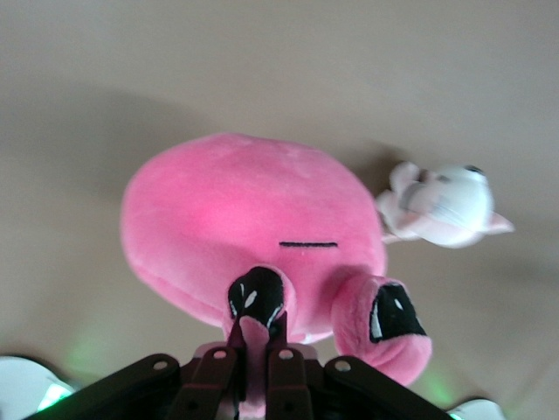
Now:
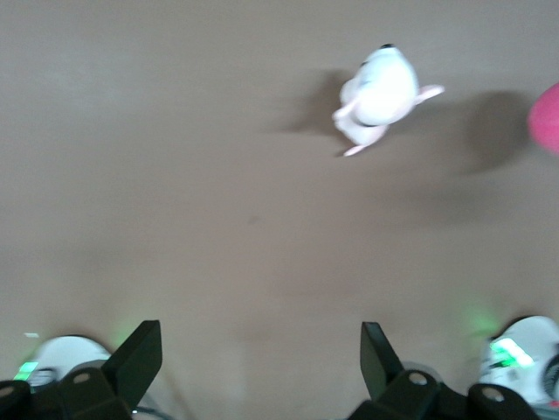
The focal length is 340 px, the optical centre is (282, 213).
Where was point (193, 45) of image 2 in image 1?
[245, 77]
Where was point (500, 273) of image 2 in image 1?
[471, 360]
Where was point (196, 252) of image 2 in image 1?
hidden
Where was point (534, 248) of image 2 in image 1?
[508, 344]
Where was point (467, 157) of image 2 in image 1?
[485, 258]
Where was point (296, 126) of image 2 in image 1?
hidden
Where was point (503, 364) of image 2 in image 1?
out of view
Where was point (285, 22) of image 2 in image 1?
[359, 81]
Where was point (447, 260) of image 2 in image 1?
[430, 342]
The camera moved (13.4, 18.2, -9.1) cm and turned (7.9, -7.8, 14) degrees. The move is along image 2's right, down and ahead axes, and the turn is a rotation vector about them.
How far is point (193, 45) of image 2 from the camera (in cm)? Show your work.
In image 1: (245, 77)
Lens distortion: small
Without the rotation = (245, 77) rotated by (-7.9, 7.8, -14) degrees = (267, 136)
Shift in y = 136 - 45 = 91 px
Pixels from centre = 136 - 213 = -77 px
Depth = (focal length * move down - pixels from centre * move ahead) / shift = (340 * 18.2 - (-77) * (-9.1)) / 91 = (6188 - 700.7) / 91 = 5487.3 / 91 = 60.3 cm
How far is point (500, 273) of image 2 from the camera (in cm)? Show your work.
In image 1: (471, 360)
Lens distortion: small
Without the rotation = (471, 360) rotated by (-7.9, 7.8, -14) degrees = (596, 371)
Shift in y = 371 - 273 = 98 px
Pixels from centre = 371 - 213 = 158 px
Depth = (focal length * move down - pixels from centre * move ahead) / shift = (340 * 18.2 - 158 * (-9.1)) / 98 = (6188 - (-1437.8)) / 98 = 7625.8 / 98 = 77.8 cm
